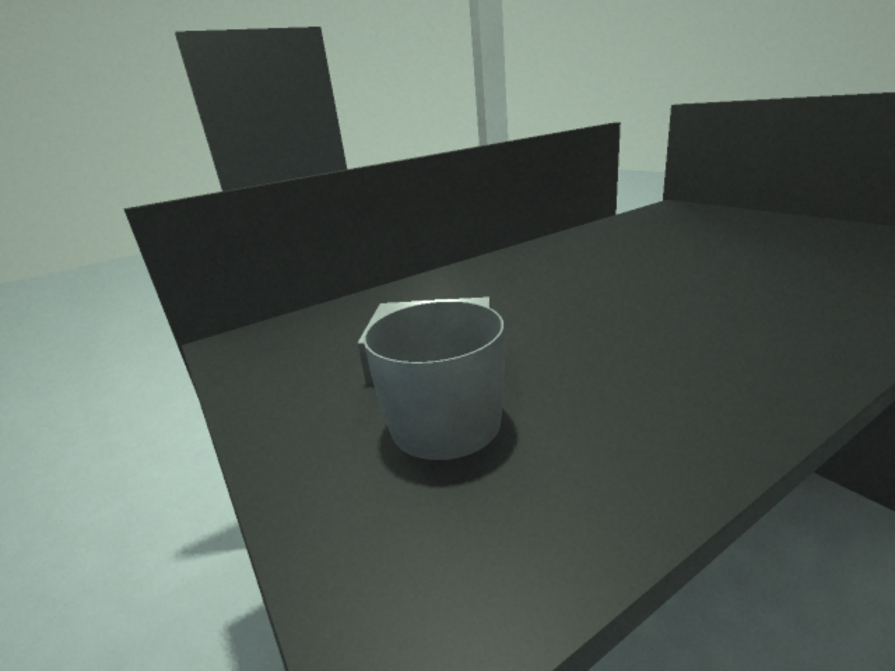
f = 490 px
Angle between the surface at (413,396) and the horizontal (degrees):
87
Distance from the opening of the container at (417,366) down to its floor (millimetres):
112
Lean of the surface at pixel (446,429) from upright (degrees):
6
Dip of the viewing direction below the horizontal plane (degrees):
26
